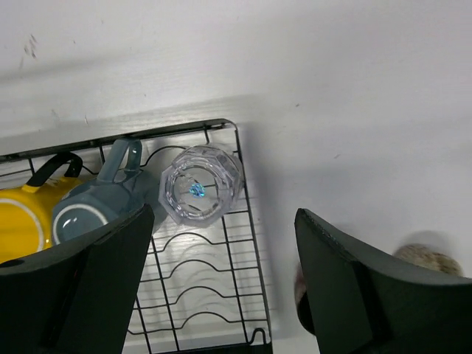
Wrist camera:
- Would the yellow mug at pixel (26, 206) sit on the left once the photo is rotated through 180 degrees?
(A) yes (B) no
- (B)
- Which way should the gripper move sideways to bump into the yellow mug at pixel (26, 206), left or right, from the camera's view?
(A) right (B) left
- (B)
